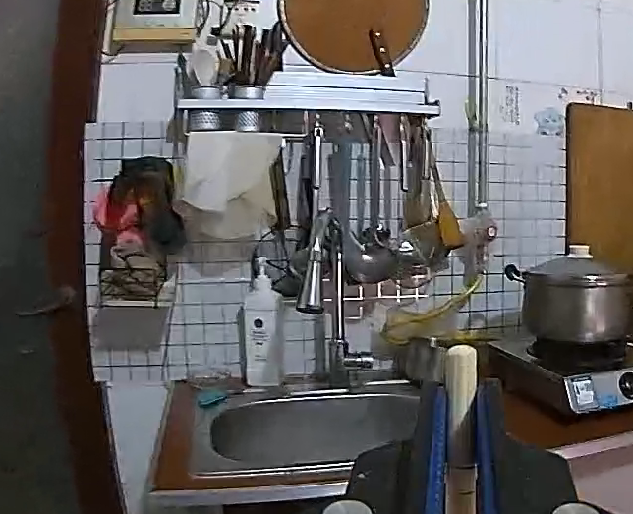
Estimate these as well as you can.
range to the spot at column 316, row 320 (m) ... 1.4
the spot at column 85, row 52 range from camera (m) ... 1.3
the spot at column 187, row 330 camera range (m) ... 1.4
the spot at column 226, row 456 observed depth (m) ... 1.0
